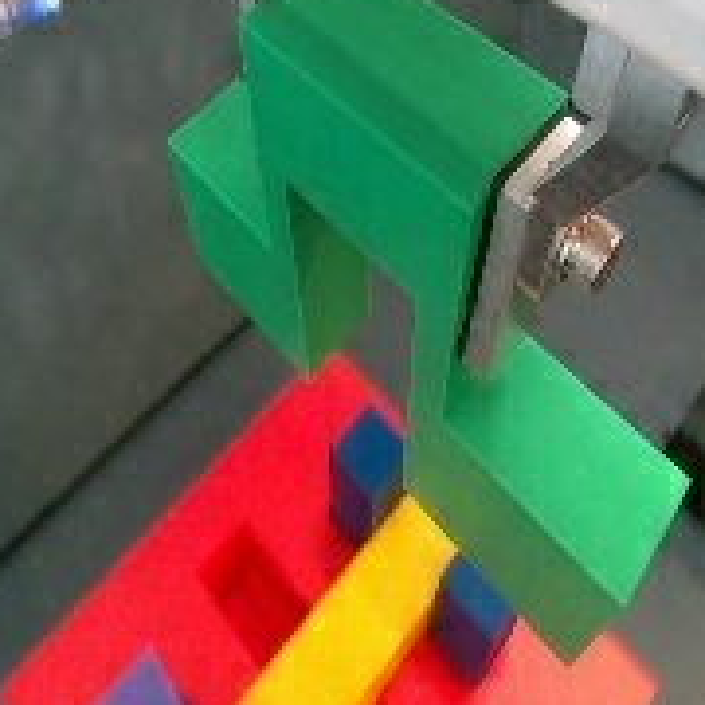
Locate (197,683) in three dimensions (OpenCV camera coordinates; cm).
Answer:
(-7.6, 12.2, 29.8)

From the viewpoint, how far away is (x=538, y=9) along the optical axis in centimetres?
61.5

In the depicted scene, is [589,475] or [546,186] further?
[589,475]

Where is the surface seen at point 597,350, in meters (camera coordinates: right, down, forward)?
(0.184, -0.001, 0.462)

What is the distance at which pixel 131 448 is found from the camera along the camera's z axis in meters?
0.425

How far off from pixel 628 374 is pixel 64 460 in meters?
0.399

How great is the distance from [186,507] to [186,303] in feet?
0.457

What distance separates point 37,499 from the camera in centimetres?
39.3

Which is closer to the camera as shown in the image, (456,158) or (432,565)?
(456,158)

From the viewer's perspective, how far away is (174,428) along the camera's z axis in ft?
1.418

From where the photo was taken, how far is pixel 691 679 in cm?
35.0

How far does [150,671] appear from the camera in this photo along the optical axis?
0.248m

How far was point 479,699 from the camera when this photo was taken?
295mm

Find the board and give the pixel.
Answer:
(229, 616)

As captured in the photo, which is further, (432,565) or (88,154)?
(88,154)

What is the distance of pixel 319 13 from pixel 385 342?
33.8 cm

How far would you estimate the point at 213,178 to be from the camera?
0.642ft

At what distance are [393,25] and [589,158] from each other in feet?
0.179
